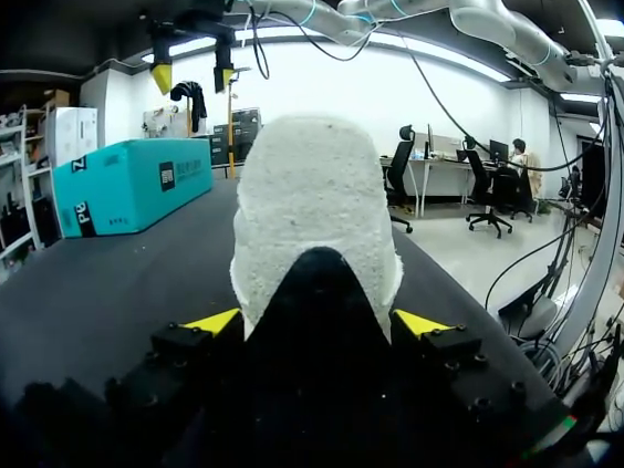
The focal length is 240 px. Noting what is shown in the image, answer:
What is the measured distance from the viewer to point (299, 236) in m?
0.080

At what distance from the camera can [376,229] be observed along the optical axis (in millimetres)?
83

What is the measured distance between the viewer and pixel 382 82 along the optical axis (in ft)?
8.633

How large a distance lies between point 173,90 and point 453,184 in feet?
13.320

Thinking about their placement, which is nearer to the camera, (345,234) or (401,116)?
(345,234)

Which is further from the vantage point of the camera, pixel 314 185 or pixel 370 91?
pixel 370 91

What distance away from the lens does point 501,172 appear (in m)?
1.857

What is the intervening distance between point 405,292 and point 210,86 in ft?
11.444

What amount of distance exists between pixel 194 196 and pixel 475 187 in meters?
2.690

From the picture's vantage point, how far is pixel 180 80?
244.0cm

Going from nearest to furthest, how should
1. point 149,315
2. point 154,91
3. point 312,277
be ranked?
1. point 312,277
2. point 149,315
3. point 154,91

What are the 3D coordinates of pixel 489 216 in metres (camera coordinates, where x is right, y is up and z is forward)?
(2.095, 0.206, 2.167)

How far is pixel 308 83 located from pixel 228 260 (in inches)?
123.29

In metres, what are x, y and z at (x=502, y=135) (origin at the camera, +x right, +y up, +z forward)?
(3.412, 1.759, 2.838)

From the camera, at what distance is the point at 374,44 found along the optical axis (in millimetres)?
2340

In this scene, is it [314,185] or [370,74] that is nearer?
[314,185]

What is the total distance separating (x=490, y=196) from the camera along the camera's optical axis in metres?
2.010

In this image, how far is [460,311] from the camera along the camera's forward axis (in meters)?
0.140

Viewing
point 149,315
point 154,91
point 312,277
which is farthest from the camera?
point 154,91

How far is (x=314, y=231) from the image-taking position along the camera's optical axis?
0.080 meters

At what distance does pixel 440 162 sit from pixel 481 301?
209.5 cm

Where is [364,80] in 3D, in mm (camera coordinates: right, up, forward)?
(712, 2095, 2623)

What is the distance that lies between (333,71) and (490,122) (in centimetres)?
278.3
